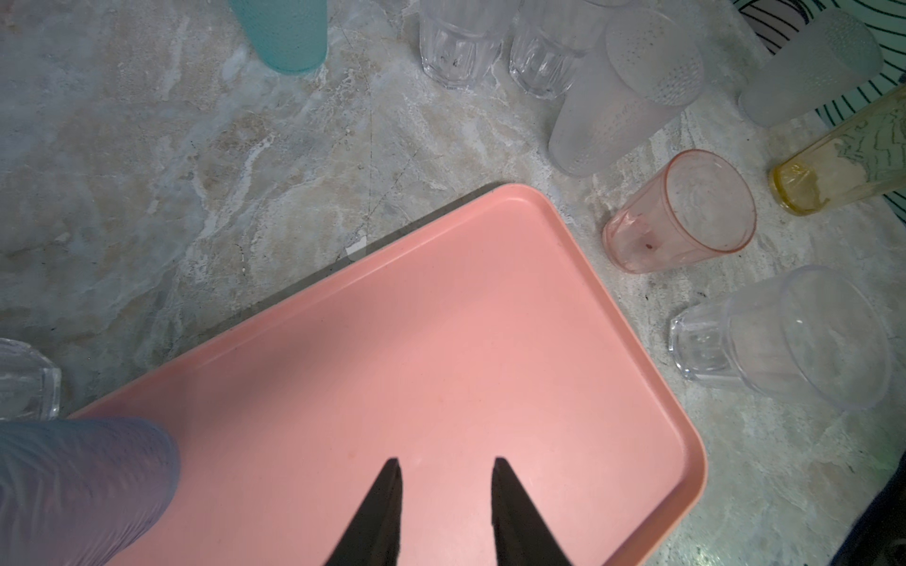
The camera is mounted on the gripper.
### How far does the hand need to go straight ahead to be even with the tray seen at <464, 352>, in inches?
In the gripper's forward direction, the gap from the tips to the tray seen at <464, 352> measures 5.2 inches.

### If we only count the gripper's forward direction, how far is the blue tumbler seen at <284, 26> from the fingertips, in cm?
Counting only the direction the gripper points, the blue tumbler seen at <284, 26> is ahead of the jaw tips by 22.4 centimeters.

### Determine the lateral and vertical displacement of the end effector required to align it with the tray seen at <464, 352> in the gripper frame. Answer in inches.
Aligning the claw with the tray seen at <464, 352> in the tool frame takes 0.5 inches right and 2.4 inches down.

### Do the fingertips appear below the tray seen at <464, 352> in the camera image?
Yes.

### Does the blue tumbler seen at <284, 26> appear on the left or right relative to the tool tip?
Measured against the claw, the blue tumbler seen at <284, 26> lies left.

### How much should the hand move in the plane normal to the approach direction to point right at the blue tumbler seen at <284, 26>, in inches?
To line the gripper up with the blue tumbler seen at <284, 26> in its own frame, it should move 4.6 inches left and 5.6 inches up.

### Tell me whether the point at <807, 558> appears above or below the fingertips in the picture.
The point at <807, 558> appears below the fingertips in the picture.

